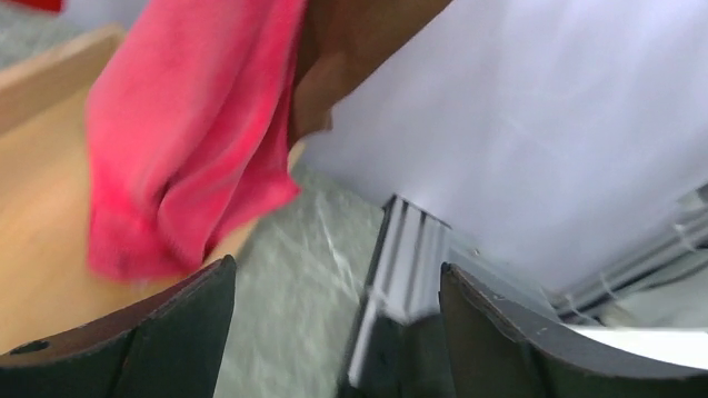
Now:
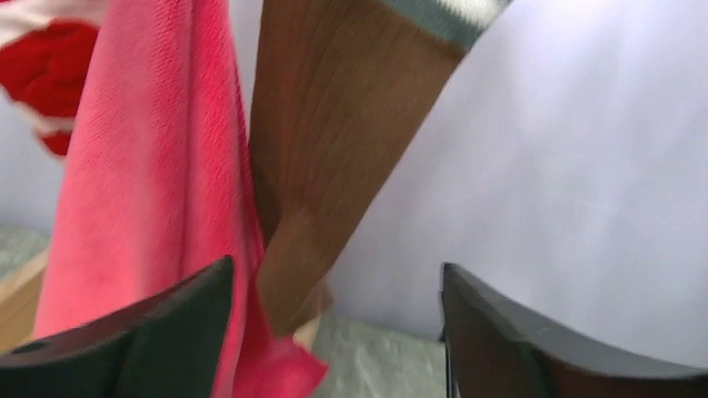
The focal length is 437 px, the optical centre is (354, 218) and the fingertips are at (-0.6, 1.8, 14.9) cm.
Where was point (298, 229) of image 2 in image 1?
[333, 65]
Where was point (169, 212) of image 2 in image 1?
[248, 28]
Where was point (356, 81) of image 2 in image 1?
out of view
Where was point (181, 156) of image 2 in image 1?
out of view
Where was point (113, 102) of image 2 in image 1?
out of view
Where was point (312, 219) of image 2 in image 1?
[345, 60]
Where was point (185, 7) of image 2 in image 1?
out of view
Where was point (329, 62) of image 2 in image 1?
out of view
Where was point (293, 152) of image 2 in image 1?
[347, 14]
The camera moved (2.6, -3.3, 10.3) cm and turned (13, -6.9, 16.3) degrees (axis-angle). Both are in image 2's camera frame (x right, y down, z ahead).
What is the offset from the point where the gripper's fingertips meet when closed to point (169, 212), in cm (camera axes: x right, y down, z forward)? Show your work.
Match in image 1: (248, 28)
Lens distortion: small
Corrected for the turn = (248, 28) rotated by (-13, 6.9, -16.3) degrees = (275, 165)
Shift in x = 275 - 169 = 106 px
Pixels from centre = 275 - 354 = -79 px
Depth = (focal length · move right - pixels from centre · move ahead) / shift = (437 · 2.6 - (-79) · 10.3) / 106 = (1136.2 - (-813.7)) / 106 = 1949.9 / 106 = 18.4 cm
Right of the camera = (x - centre x) · depth / focal length = (169 - 354) · 18.4 / 437 = -7.8 cm
Down from the camera = (y - centre y) · depth / focal length = (212 - 218) · 18.4 / 437 = -0.3 cm
Offset = (right, down, depth) - fingertips = (-7.8, -0.3, 18.4) - (-0.6, 1.8, 14.9) = (-7.2, -2.1, 3.5) cm
Between the fingers? no
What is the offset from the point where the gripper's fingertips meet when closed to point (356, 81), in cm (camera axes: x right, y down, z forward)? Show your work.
Match in image 1: out of view, so can't triangulate
Estimated depth ≈ 14.8 cm
Right of the camera = (x - centre x) · depth / focal length = (356 - 354) · 14.8 / 437 = 0.1 cm
Down from the camera = (y - centre y) · depth / focal length = (81 - 218) · 14.8 / 437 = -4.6 cm
Offset = (right, down, depth) - fingertips = (0.1, -4.6, 14.8) - (-0.6, 1.8, 14.9) = (0.7, -6.4, -0.1) cm
Between the fingers? no
